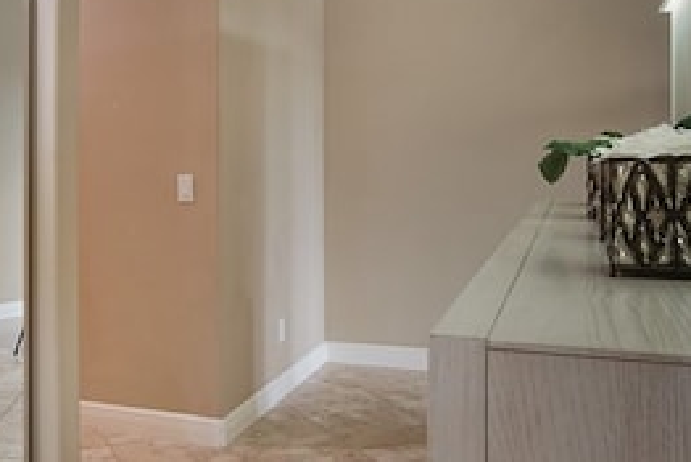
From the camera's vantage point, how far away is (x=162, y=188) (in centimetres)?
323

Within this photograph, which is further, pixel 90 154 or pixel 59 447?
pixel 90 154

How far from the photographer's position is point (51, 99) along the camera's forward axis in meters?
2.05

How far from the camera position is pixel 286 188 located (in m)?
3.92

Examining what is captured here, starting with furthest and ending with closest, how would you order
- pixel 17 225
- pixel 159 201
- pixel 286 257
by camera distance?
pixel 286 257 > pixel 159 201 > pixel 17 225

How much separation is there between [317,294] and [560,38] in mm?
1896

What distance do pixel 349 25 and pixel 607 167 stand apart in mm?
3291

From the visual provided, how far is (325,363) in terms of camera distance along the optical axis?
4.52 meters

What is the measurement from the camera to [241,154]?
337cm

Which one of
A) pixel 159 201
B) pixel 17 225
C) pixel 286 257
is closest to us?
pixel 17 225

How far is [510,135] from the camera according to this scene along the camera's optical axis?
13.9ft

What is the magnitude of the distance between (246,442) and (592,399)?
2738 millimetres

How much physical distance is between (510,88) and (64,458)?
3.01 m

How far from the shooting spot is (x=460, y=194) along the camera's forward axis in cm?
433

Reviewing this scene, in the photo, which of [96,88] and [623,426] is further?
[96,88]

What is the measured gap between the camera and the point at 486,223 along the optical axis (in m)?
4.31

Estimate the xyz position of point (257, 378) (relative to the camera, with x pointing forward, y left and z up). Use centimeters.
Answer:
(361, 44, -68)

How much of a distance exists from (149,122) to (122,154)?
20 cm

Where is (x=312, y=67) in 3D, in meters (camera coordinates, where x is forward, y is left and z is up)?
(4.27, 0.20, 0.94)

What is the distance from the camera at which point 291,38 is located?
12.9ft

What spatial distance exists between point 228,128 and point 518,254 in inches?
76.7

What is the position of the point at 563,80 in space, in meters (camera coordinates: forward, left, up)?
(4.15, -1.09, 0.80)

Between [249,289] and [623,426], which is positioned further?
[249,289]
